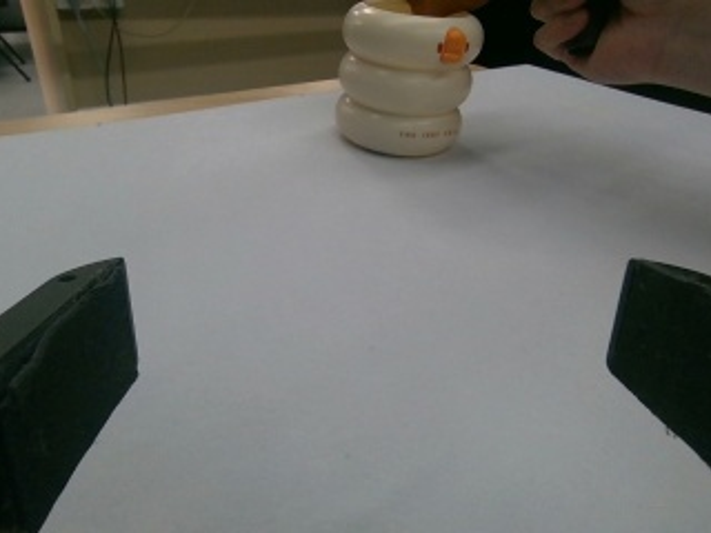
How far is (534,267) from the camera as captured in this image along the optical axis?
0.901 feet

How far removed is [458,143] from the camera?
0.425 metres

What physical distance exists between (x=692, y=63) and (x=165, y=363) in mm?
331

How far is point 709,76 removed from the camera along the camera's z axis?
0.962ft

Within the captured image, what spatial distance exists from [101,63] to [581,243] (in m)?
1.483

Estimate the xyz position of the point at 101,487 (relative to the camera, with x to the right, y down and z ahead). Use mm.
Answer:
(-79, 69, 144)

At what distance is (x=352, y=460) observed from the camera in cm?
16.3

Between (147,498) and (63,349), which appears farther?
(147,498)

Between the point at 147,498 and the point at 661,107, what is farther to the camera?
the point at 661,107

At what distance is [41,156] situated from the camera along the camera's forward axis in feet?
1.045

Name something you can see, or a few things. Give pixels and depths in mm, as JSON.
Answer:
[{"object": "cup", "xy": [405, 76], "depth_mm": 346}]

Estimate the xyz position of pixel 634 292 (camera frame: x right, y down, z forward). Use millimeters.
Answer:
(50, 5, 90)

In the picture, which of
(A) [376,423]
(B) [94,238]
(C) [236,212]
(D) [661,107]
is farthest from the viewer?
(D) [661,107]

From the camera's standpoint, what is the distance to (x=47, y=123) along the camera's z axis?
1.348ft

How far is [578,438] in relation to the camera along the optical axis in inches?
7.20

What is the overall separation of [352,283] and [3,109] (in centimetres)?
267.1

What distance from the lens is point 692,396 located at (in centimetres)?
8.0

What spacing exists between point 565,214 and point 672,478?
19.6 cm
